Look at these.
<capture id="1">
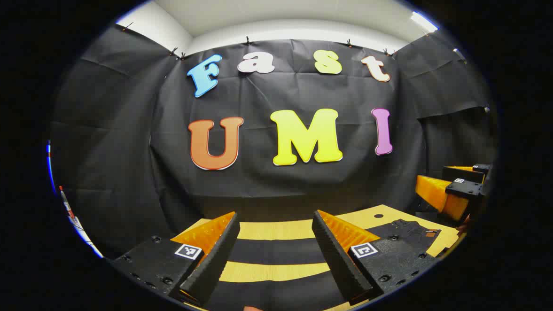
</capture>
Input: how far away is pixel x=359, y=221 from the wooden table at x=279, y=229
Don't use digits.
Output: thirty-eight centimetres
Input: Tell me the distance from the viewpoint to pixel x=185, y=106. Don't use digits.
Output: seventy-three centimetres
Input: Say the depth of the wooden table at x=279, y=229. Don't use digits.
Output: sixty-one centimetres
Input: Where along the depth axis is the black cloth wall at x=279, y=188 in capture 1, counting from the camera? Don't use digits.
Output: sixty-eight centimetres
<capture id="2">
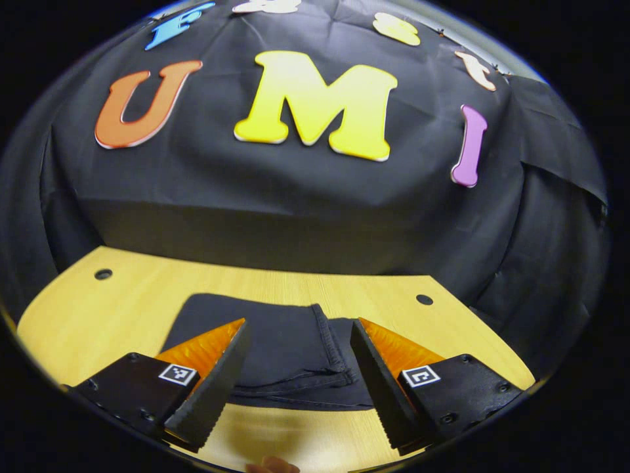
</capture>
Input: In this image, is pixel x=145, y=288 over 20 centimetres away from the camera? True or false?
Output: true
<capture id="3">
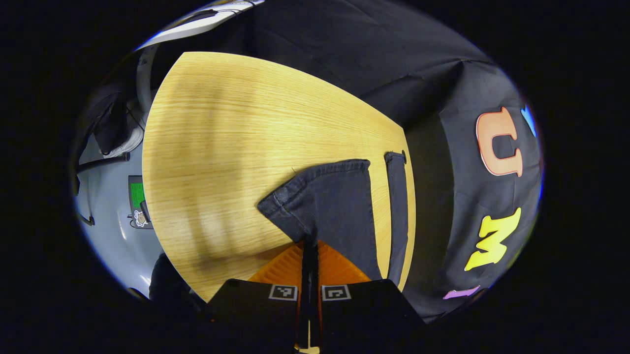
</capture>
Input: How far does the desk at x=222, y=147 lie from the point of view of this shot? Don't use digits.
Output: ten centimetres
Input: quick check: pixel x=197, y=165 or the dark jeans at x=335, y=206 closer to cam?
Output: pixel x=197, y=165
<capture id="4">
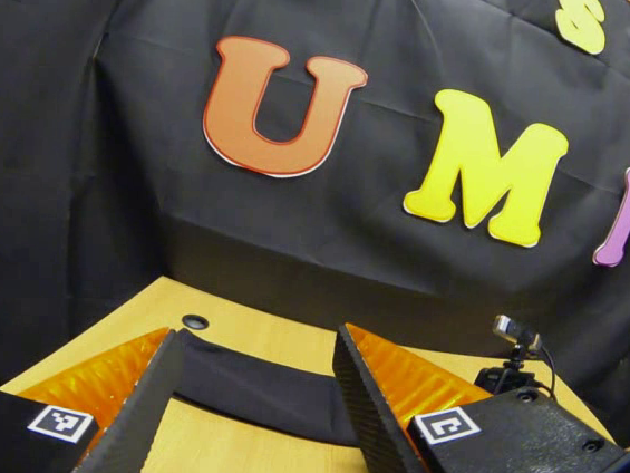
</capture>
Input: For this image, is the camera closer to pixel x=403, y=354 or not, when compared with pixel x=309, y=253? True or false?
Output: true
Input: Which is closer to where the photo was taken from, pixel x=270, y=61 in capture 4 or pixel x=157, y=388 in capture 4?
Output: pixel x=157, y=388 in capture 4
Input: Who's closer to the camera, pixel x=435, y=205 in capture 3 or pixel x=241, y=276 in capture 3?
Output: pixel x=241, y=276 in capture 3
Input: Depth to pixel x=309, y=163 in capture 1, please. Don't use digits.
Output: sixty-eight centimetres
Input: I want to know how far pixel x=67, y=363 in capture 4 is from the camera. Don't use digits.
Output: thirty-eight centimetres
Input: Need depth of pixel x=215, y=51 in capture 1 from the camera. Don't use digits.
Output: seventy-seven centimetres
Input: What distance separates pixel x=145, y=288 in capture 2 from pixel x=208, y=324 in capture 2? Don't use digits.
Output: twenty-one centimetres
